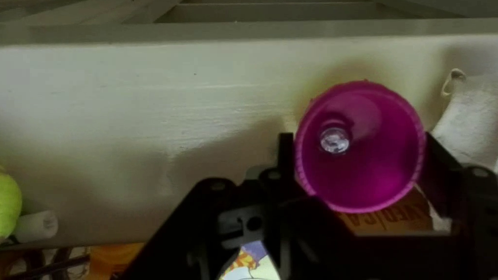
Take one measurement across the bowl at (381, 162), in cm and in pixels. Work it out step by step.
True size ≈ 5.7 cm
Opposite edges: (302, 117), (417, 180)
Size in the image = √((417 − 302)² + (180 − 117)²) = 131 px
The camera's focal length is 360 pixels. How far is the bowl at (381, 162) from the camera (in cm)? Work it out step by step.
Depth = focal length × true size / size in the image = 360 × 5.7 / 131 = 15.7 cm
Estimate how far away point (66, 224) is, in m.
0.25
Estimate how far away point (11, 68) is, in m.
0.20
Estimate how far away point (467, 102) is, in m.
0.22
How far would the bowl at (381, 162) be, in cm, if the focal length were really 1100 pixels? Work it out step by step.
Depth = focal length × true size / size in the image = 1100 × 5.7 / 131 = 47.9 cm
